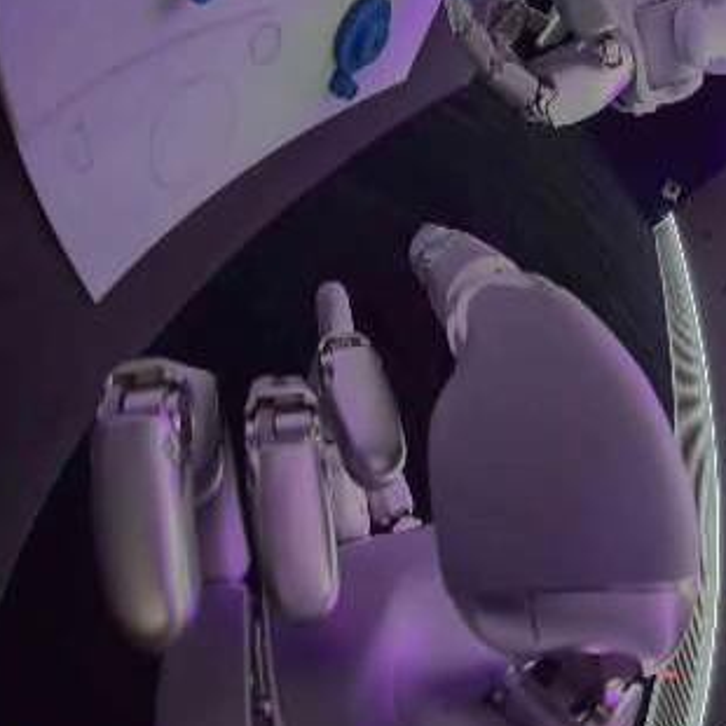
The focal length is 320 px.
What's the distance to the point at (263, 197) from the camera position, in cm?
29.9 cm

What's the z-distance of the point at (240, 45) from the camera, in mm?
137 mm

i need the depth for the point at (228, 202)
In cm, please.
25.8 cm

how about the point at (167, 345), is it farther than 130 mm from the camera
yes

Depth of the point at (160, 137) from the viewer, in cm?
13.8 cm

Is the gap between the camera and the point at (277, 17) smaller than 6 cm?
no

